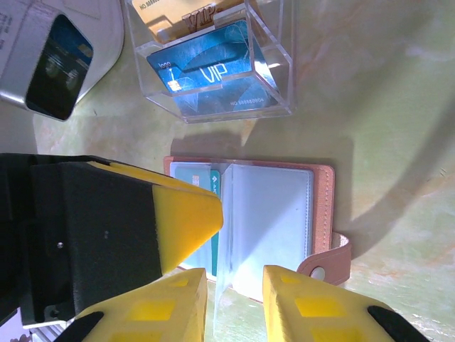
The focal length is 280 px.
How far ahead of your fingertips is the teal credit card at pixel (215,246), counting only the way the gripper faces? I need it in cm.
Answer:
Looks like 10.5cm.
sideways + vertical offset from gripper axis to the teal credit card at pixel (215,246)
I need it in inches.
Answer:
The gripper should go 0.5in to the left and 2.9in down.
